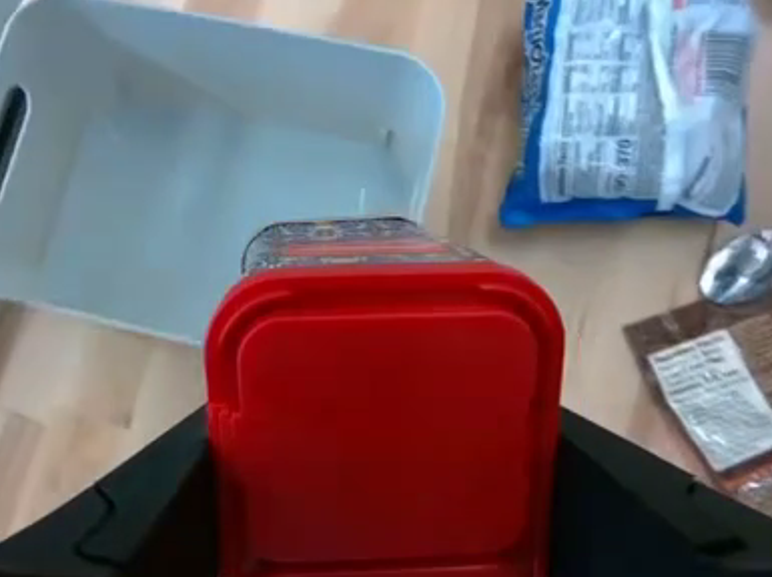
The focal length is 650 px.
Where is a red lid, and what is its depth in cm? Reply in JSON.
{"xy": [388, 361], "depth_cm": 8.0}
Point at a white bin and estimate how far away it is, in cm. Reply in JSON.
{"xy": [205, 127], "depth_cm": 34.7}
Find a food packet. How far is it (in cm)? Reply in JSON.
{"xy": [636, 17], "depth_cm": 29.1}
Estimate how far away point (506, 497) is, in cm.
8.5
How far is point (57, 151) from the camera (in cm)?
33.3
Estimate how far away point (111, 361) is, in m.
0.339
